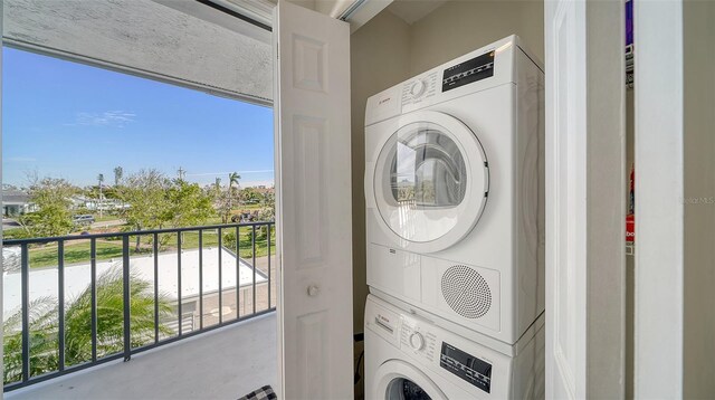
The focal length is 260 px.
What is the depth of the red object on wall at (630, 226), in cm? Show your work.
Opposite edges: (629, 214), (629, 242)
Physical size ~ 6.9 cm
Size in pixels = 242 - 214 = 28 px
Distance from the camera = focal length * physical size / size in pixels = 260 * 6.9 / 28 = 64.1 cm
